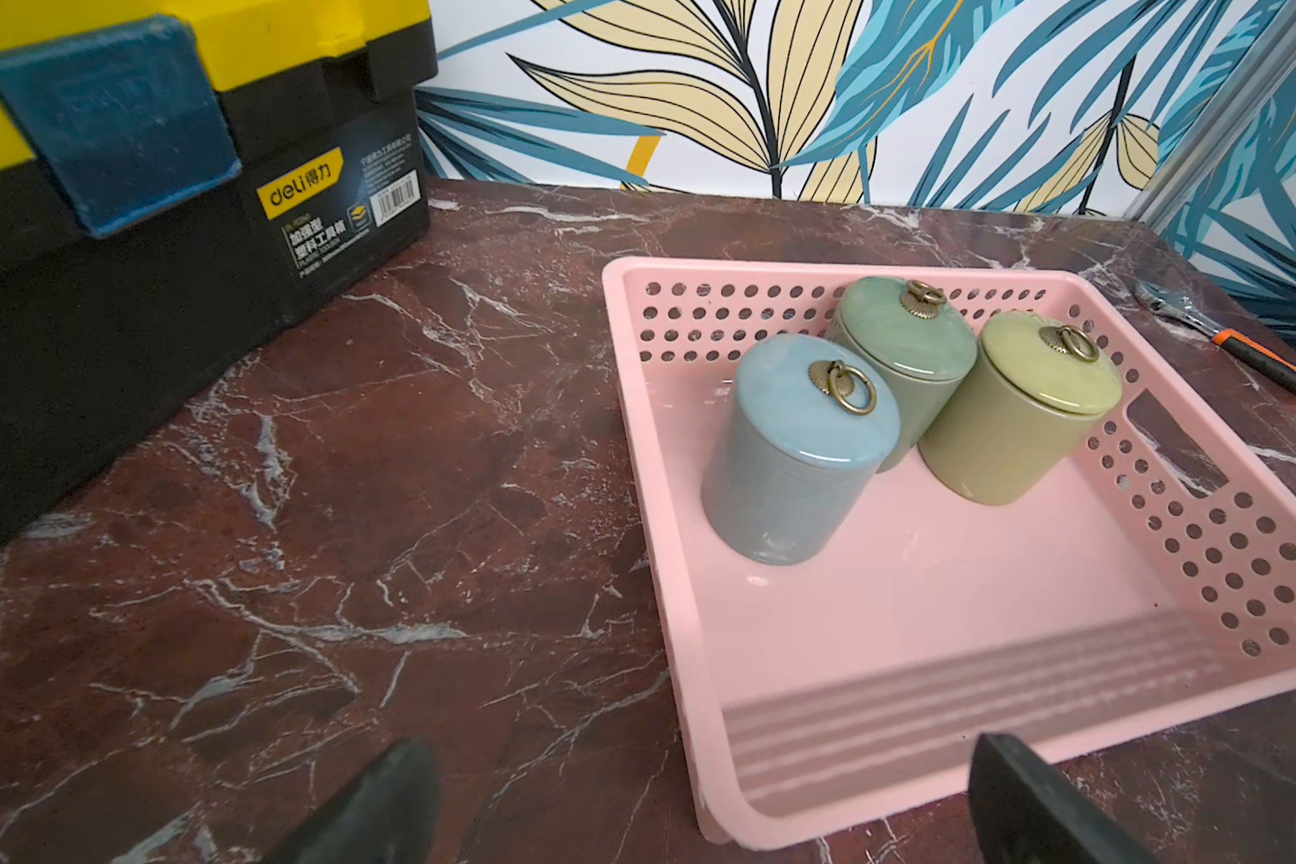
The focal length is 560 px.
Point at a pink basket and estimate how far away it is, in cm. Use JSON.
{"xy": [1075, 618], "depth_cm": 32.1}
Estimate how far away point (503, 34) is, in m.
0.431
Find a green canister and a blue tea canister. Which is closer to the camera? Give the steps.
Green canister: pixel (896, 322), depth ≈ 30.1 cm
Blue tea canister: pixel (813, 423), depth ≈ 24.3 cm
Depths: 24.3 < 30.1
Answer: blue tea canister
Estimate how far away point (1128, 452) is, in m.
0.368
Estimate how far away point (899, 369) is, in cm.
29.3
